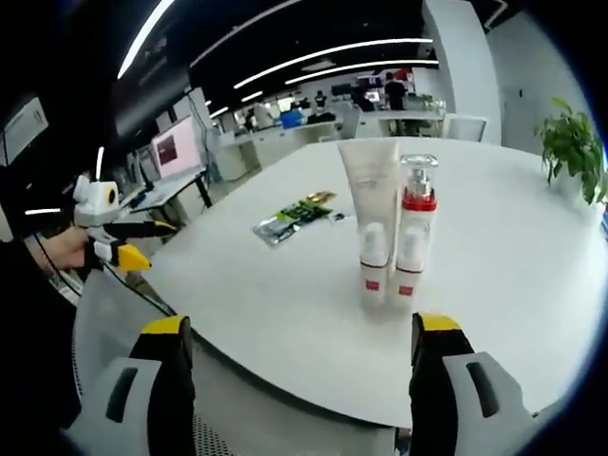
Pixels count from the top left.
Query: Between the tube at 370,214 and the point at 247,209, what's the distance? No need to be exact.
Result: approximately 45 centimeters
Query: What's the camera's distance to the point at 247,209? No need to be exact.
Result: approximately 60 centimeters
Query: Determine whether the tube at 370,214 is located at a distance greater than 9.7 centimeters from the camera.
Result: yes
Query: How far apart, point to point, are the point at 368,102 and the point at 384,115? No need to be exact.
Result: approximately 198 centimeters
Query: How much distance separates the camera from the point at 250,228? No need to be exact.
Result: approximately 49 centimeters
